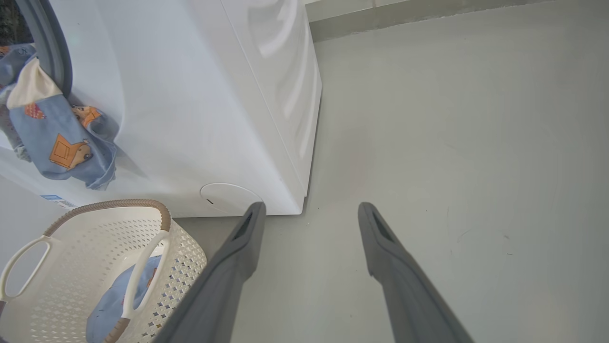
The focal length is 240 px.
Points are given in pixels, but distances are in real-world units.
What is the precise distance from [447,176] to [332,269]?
0.821 ft

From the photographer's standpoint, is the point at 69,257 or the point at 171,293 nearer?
the point at 171,293

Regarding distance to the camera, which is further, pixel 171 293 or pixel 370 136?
pixel 370 136

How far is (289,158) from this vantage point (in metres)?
0.353

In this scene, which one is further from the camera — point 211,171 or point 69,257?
point 69,257

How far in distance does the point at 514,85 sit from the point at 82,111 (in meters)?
0.758

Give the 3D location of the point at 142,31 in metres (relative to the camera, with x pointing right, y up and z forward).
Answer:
(-0.128, 0.112, 0.182)

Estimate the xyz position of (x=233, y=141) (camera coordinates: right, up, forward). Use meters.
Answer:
(-0.081, 0.035, 0.275)

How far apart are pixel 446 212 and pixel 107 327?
0.538 meters

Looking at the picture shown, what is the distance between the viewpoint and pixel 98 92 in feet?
0.841

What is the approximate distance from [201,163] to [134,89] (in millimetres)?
118

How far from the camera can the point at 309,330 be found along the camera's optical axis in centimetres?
31.4

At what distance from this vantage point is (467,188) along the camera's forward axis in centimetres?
37.5

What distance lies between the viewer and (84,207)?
0.401 m

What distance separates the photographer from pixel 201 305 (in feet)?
0.192

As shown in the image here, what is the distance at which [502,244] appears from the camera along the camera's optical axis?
31.3cm

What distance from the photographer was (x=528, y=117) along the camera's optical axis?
1.393ft

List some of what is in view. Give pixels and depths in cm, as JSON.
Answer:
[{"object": "basket", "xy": [95, 228], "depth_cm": 43.5}]
